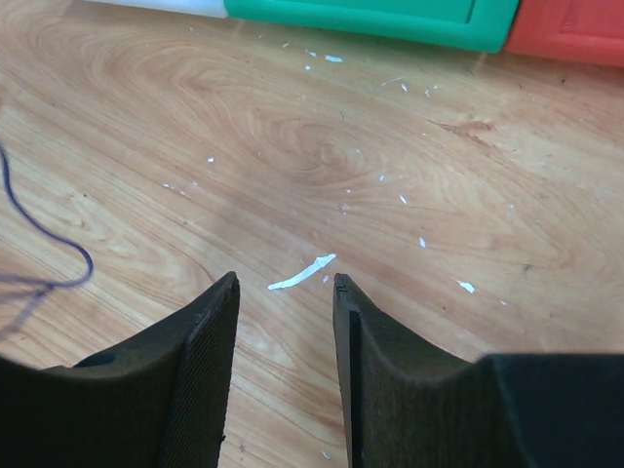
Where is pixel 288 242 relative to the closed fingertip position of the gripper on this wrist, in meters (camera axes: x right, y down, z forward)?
(-0.002, -0.015, 0.046)

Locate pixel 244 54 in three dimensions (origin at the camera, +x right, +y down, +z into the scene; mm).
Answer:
(-35, -93, 216)

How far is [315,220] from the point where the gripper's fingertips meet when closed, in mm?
53

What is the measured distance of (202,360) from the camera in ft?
0.310

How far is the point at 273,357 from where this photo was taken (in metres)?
0.187

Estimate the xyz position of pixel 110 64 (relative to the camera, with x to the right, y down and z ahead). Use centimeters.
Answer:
(-11.1, -9.4, 22.8)

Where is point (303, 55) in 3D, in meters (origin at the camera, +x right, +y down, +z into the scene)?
(-0.004, -0.090, 0.210)

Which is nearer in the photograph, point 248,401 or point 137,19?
point 248,401

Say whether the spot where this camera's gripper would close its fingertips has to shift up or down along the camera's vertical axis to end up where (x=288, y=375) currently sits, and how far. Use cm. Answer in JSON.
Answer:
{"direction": "down", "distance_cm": 4.4}

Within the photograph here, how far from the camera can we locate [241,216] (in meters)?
0.201

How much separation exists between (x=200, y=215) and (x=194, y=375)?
126 mm

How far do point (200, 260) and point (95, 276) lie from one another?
0.056 metres

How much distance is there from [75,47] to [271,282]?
7.00 inches

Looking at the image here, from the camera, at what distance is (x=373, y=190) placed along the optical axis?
193 mm

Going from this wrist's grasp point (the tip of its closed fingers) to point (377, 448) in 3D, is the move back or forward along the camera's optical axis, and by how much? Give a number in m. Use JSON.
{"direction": "back", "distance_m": 0.080}

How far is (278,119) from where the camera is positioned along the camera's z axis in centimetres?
20.7

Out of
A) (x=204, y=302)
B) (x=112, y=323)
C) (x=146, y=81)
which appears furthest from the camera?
(x=146, y=81)

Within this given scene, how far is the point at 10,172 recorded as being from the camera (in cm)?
22.6

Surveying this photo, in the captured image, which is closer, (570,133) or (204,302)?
(204,302)

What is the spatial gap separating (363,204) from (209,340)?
11.1cm

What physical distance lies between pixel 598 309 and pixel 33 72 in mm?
309

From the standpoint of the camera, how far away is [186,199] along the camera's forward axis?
207 millimetres

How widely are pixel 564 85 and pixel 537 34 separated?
0.041 m

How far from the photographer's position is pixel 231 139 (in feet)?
0.684

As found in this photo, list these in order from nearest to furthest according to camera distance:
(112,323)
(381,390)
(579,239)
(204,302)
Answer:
(381,390) < (204,302) < (579,239) < (112,323)

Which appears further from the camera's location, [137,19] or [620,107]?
[137,19]

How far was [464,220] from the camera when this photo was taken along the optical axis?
185mm
